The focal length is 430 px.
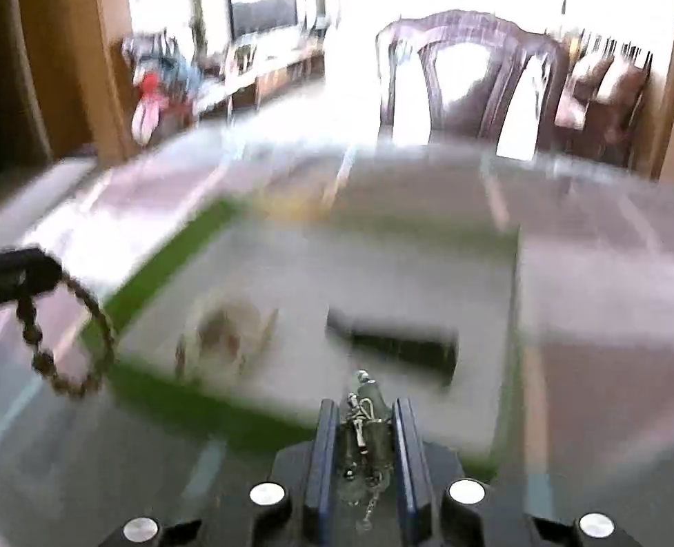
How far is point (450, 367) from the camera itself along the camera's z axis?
265 mm

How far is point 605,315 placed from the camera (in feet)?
1.075

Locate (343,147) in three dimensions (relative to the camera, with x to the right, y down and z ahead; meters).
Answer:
(0.008, -0.205, 0.668)

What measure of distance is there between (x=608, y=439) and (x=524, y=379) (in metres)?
0.079

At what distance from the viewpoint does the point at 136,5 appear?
8.646 feet

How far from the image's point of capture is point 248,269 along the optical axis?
0.410 metres

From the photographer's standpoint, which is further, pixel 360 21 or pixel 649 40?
pixel 360 21

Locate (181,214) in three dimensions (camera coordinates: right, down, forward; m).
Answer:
(-0.202, -0.079, 0.526)

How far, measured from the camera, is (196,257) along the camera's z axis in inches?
14.79

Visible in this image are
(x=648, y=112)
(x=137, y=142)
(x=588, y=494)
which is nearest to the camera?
(x=588, y=494)

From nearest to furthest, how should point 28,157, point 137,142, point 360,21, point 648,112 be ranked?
point 648,112
point 137,142
point 28,157
point 360,21

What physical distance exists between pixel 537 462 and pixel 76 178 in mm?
3668

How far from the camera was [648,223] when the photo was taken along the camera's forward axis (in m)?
0.454

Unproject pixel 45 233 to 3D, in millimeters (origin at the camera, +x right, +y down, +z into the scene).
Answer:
(-441, -69, 531)

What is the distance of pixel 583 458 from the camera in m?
0.226

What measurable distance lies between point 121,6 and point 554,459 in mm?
3612

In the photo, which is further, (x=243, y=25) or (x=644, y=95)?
(x=243, y=25)

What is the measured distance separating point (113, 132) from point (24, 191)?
1.062 metres

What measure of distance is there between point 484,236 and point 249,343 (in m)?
0.204

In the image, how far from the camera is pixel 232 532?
0.206 ft

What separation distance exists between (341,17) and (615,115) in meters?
4.340

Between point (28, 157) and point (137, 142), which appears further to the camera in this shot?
point (28, 157)

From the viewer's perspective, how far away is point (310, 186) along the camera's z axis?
1.823 ft
